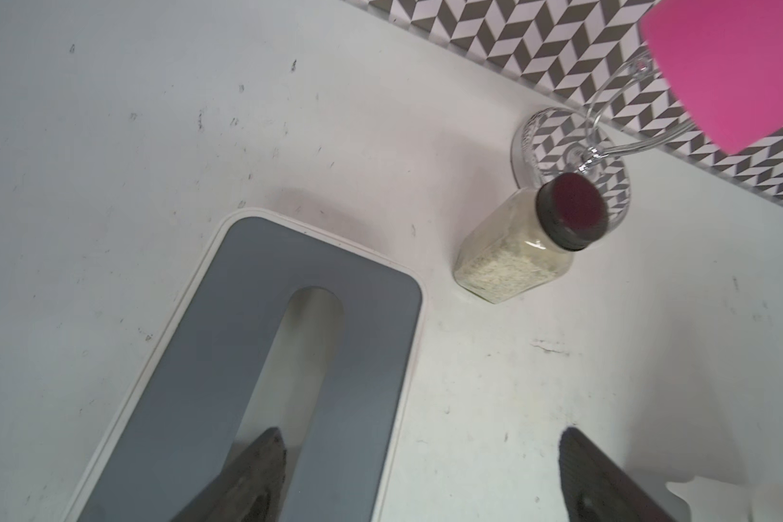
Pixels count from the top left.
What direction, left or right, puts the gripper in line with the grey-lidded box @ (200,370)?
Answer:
left
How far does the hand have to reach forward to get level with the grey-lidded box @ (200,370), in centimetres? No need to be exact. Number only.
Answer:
5
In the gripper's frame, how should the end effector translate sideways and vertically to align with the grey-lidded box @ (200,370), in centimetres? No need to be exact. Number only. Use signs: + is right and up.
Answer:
[-10, -3]
